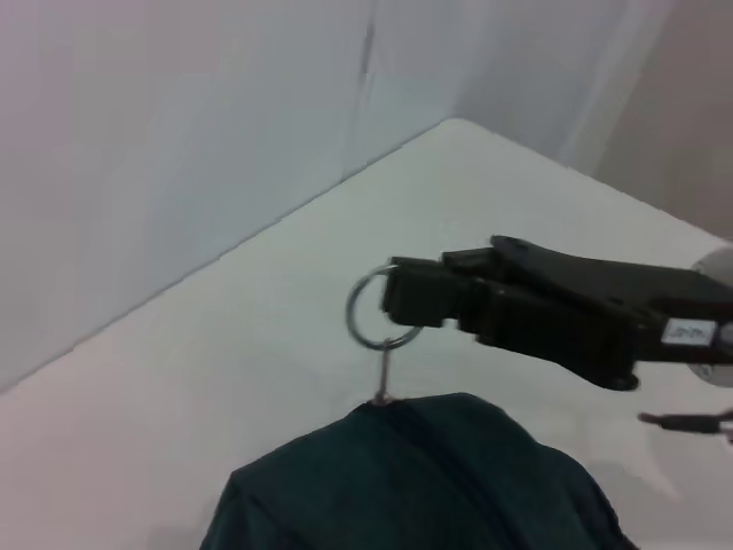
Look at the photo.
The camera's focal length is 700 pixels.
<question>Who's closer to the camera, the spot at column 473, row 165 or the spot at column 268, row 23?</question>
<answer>spot at column 268, row 23</answer>
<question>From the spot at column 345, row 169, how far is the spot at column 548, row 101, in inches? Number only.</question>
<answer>19.4</answer>
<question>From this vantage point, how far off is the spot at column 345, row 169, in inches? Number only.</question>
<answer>25.2</answer>
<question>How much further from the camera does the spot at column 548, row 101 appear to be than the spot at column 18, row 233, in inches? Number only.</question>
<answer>24.8</answer>
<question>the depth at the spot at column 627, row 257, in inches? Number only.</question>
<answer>25.6</answer>
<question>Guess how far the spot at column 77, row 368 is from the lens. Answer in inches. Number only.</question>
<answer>17.8</answer>
